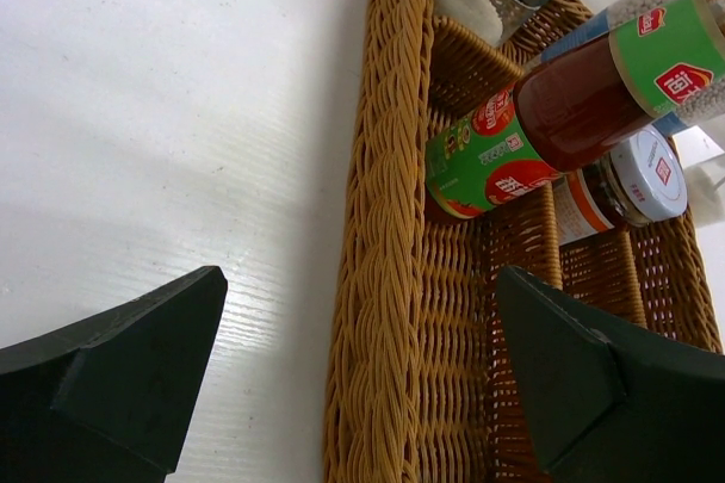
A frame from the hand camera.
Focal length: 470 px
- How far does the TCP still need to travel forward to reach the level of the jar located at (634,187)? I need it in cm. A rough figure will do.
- 9 centimetres
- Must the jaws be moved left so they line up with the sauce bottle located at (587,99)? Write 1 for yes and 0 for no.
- 0
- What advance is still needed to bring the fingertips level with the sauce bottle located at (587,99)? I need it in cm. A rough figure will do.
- 8 centimetres
